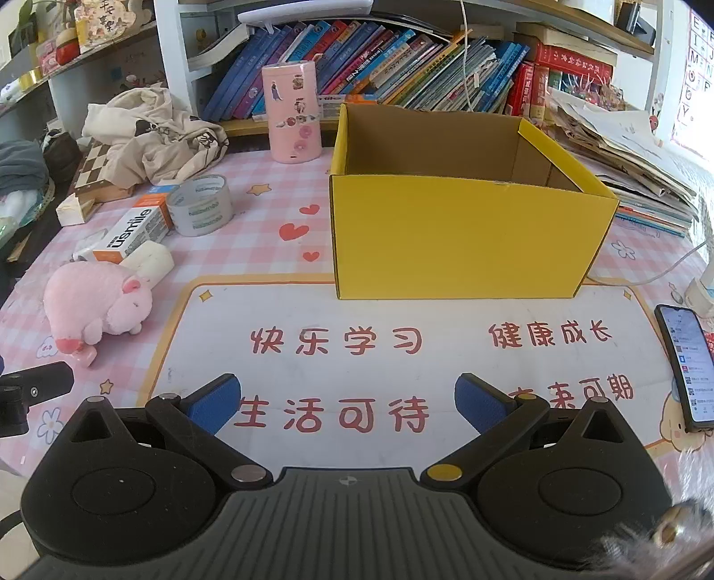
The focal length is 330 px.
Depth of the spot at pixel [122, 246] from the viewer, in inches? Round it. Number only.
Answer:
12
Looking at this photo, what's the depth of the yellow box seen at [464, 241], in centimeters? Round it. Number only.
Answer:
24
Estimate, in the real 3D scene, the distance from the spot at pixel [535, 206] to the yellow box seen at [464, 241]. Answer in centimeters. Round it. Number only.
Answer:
6
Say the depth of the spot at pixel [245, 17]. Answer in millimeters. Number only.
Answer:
376
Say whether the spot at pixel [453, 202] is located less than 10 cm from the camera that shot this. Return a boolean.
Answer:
false
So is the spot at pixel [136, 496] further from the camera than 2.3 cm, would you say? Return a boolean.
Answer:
true
